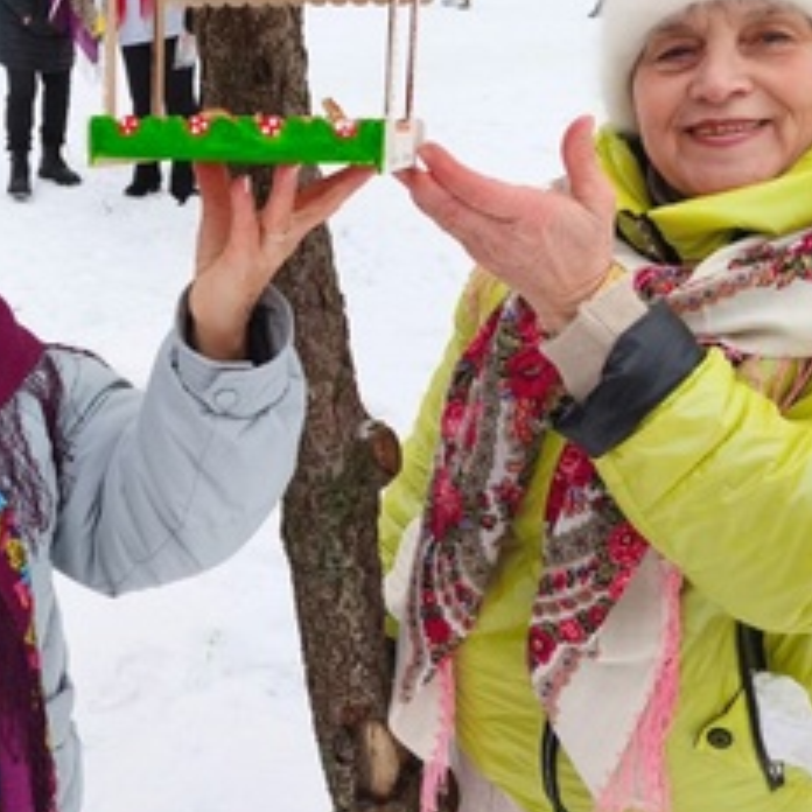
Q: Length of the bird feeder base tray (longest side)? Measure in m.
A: 0.27 m
